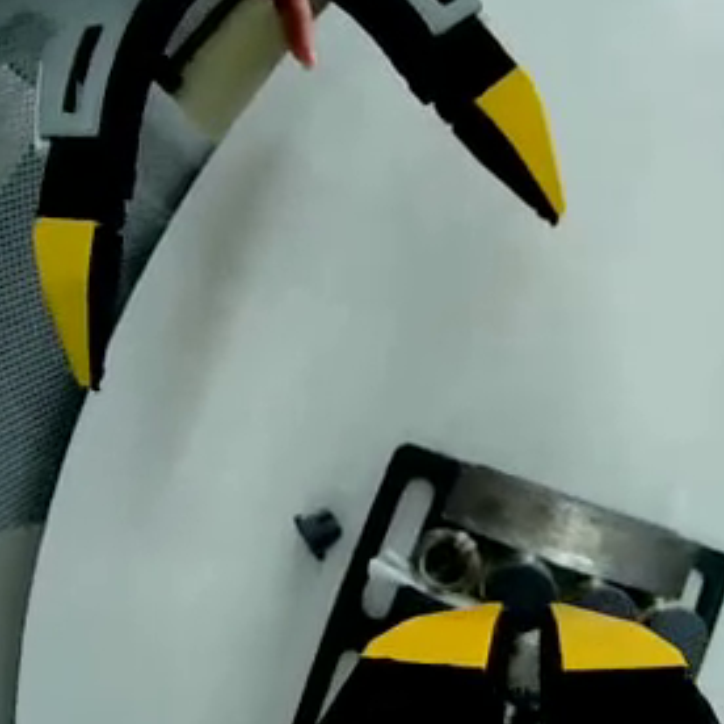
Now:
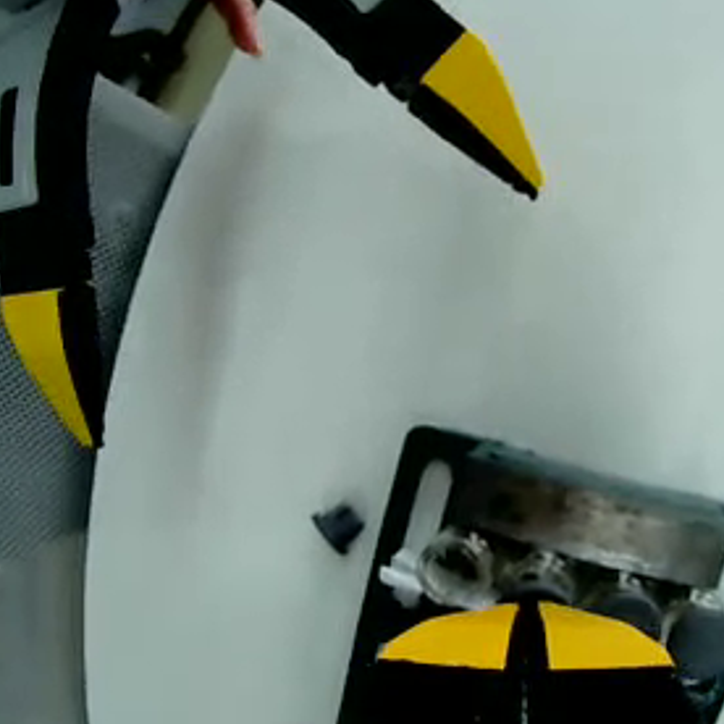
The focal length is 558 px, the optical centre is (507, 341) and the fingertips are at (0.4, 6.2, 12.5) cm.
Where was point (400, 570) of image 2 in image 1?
[389, 565]
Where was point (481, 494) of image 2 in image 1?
[470, 497]
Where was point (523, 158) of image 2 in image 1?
[551, 187]
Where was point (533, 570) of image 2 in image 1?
[517, 571]
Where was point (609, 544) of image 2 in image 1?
[586, 551]
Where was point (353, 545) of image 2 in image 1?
[330, 550]
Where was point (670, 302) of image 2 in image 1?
[648, 348]
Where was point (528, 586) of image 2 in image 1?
[511, 586]
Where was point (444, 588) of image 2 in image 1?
[433, 584]
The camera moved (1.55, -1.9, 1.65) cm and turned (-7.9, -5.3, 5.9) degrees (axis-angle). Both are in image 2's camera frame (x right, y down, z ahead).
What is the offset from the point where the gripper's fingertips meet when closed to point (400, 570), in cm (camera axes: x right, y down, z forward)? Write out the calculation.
Match in image 1: (389, 565)
Lens distortion: significant, but it mostly cancels in the depth
With the camera's turn undone = (389, 565) rotated by (7.9, 5.3, -5.9) degrees = (464, 485)
Disparity in y = 485 - 570 = -85 px
Pixels from centre = 485 - 341 = 144 px
Depth = (focal length * move down - pixels from centre * move ahead) / disparity = (558 * (-1.9) - 144 * 1.65) / (-85) = (-1060.2 - 237.6) / (-85) = -1297.8 / (-85) = 15.3 cm
Right of the camera: about -3.2 cm
Down from the camera: about 6.8 cm
From the fingertips = (right, down, depth) - fingertips = (-3.2, 6.8, 15.3) - (0.4, 6.2, 12.5) = (-3.6, 0.6, 2.8) cm
Between the fingers? no
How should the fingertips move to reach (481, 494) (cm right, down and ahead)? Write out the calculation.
Match in image 1: (470, 497)
Lens distortion: small
With the camera's turn undone = (470, 497) rotated by (7.9, 5.3, -5.9) degrees = (534, 417)
Disparity in y = 417 - 494 = -77 px
Pixels from centre = 417 - 341 = 76 px
Depth = (focal length * move down - pixels from centre * move ahead) / disparity = (558 * (-1.9) - 76 * 1.65) / (-77) = (-1060.2 - 125.4) / (-77) = -1185.6 / (-77) = 15.4 cm
Right of the camera = (x - centre x) * depth / focal length = (481 - 507) * 15.4 / 558 = -0.7 cm
Down from the camera = (y - centre y) * depth / focal length = (494 - 341) * 15.4 / 558 = 4.2 cm
From the fingertips = (right, down, depth) - fingertips = (-0.7, 4.2, 15.4) - (0.4, 6.2, 12.5) = (-1.1, -2.0, 2.9) cm
Between the fingers? no
